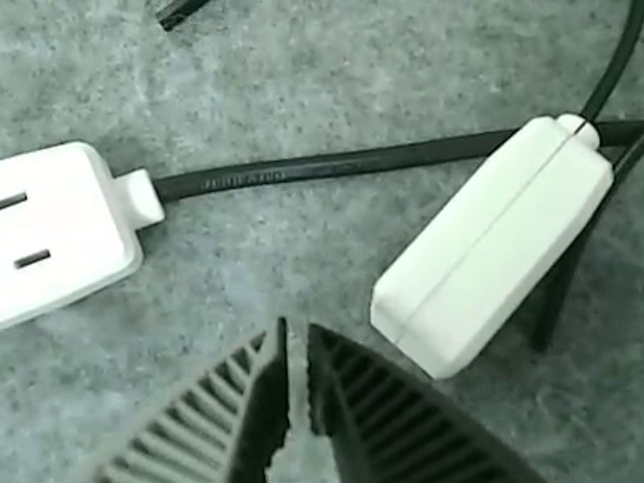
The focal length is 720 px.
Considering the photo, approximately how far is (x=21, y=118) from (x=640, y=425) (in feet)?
0.492

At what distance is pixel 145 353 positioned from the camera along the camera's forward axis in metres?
0.158

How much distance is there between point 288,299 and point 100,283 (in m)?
0.039

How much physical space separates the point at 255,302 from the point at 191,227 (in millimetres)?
22

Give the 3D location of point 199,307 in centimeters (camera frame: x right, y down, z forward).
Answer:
(-2.6, 1.4, 15.8)

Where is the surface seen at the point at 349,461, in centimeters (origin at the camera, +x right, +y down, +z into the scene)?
(0.4, 3.1, 10.1)

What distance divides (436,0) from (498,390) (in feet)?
0.285

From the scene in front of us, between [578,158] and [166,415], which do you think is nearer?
[166,415]

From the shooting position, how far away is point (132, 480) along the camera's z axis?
9.0 cm

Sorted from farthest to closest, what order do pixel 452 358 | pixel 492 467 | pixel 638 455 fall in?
pixel 638 455 → pixel 452 358 → pixel 492 467

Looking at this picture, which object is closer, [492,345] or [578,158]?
[578,158]

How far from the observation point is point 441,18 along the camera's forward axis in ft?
0.523

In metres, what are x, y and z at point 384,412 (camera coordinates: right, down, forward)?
(0.009, 0.025, 0.104)

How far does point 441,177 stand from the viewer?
0.513 feet

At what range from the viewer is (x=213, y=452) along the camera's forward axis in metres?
0.095

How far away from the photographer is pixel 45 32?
167mm

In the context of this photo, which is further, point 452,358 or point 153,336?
point 153,336

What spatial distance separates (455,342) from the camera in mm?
123

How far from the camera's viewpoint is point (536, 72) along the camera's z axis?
0.513 feet

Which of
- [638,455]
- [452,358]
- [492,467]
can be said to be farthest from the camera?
[638,455]

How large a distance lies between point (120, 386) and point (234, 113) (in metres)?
0.064

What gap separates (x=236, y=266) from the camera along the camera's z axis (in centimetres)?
15.8
